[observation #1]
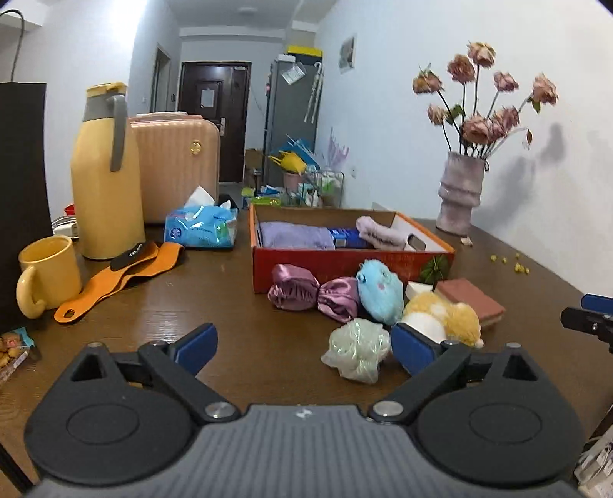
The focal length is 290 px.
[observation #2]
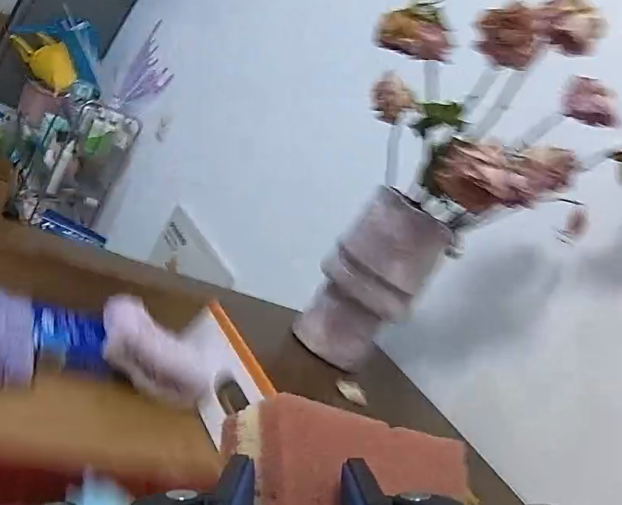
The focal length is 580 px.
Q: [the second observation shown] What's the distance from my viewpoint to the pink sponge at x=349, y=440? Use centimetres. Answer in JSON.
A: {"answer_cm": 15.7}
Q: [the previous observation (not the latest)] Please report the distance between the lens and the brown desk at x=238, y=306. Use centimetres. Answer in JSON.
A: {"answer_cm": 35.8}
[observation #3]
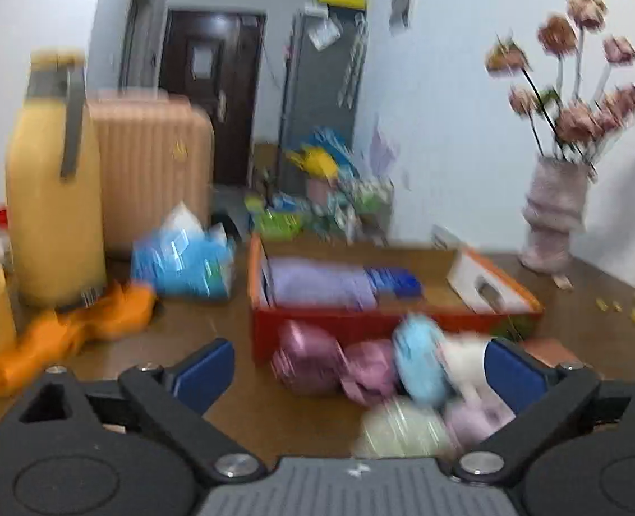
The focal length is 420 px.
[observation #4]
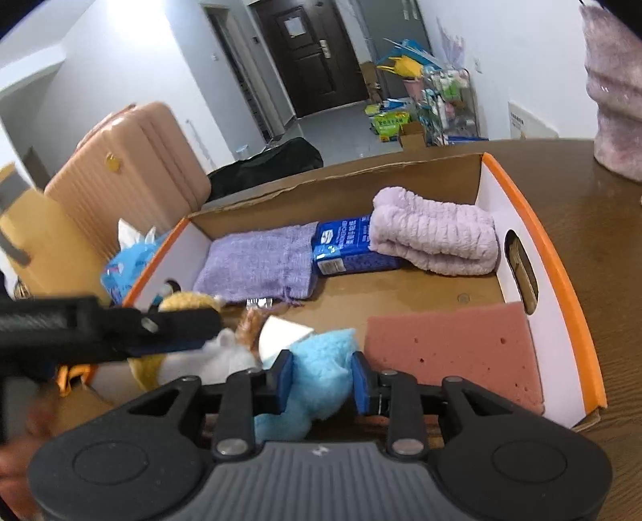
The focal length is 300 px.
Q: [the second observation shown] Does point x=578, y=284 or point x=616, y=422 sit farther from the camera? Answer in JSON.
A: {"answer": "point x=578, y=284"}
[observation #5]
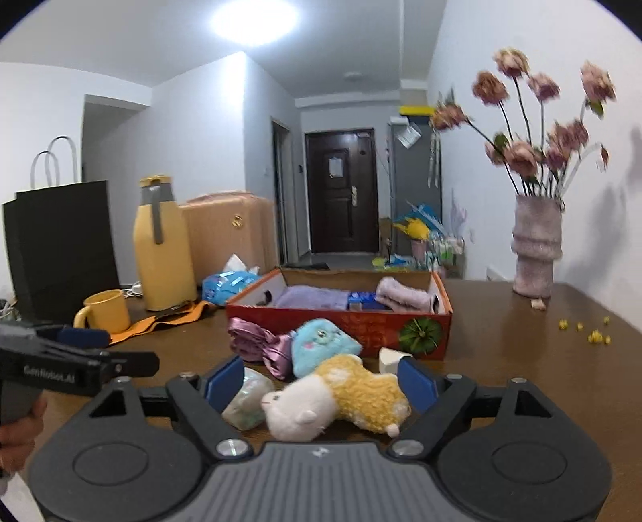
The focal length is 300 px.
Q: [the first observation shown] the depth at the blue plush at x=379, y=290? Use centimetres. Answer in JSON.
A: {"answer_cm": 33.6}
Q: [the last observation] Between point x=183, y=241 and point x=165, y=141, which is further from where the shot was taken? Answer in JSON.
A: {"answer": "point x=165, y=141"}
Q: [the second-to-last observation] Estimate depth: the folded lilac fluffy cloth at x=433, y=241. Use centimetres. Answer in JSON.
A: {"answer_cm": 19.7}
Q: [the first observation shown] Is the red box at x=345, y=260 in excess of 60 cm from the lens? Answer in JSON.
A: {"answer": false}
